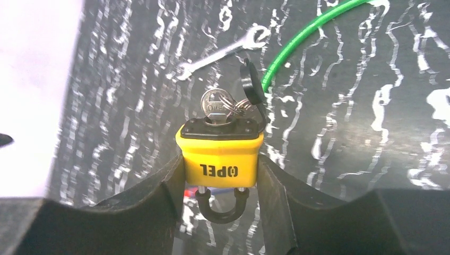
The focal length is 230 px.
Flicking between left and right images of a stereo camera here, which would appear to jump more: the silver wrench at (247, 43) or the key at (216, 111)?
the key

If this photo were turned upside down, which would then appear lower in it: the silver wrench at (247, 43) or the key at (216, 111)?
the silver wrench

Treating the picture as a map oriented with south at the top, which is further south: the silver wrench at (247, 43) or the yellow padlock at (219, 148)?
the silver wrench

If the gripper always grabs whichever remaining object is closest to the camera, would it grab the silver wrench at (247, 43) earlier than the key at (216, 111)?
no

